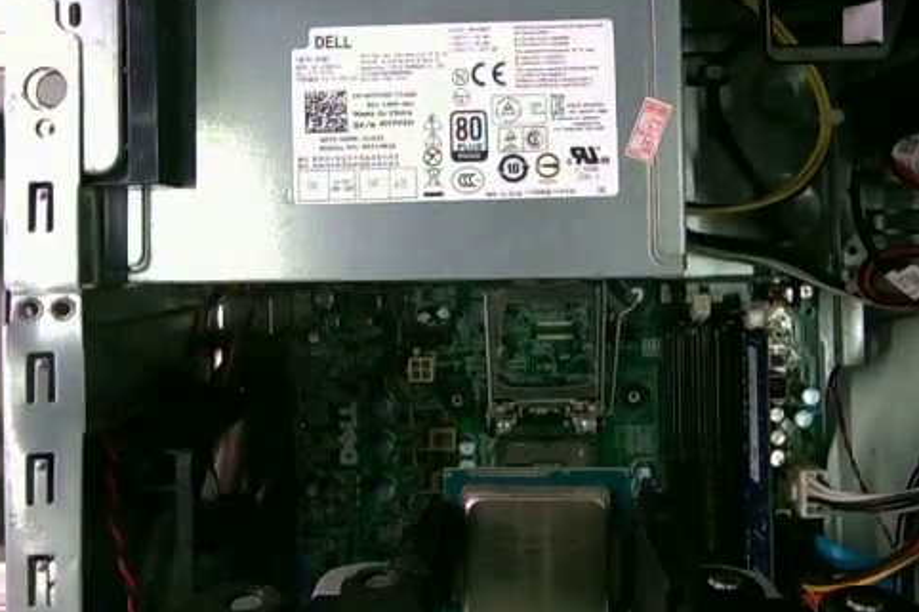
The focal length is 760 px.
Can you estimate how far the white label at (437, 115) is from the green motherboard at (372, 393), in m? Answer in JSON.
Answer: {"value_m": 0.17}
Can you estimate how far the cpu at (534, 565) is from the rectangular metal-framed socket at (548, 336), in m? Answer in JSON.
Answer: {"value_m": 0.17}
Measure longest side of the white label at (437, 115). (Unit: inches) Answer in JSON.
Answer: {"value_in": 3}
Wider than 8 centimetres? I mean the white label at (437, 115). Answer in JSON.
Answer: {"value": false}
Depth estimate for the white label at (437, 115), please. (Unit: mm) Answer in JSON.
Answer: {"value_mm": 181}
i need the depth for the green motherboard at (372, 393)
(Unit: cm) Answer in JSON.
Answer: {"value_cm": 32}
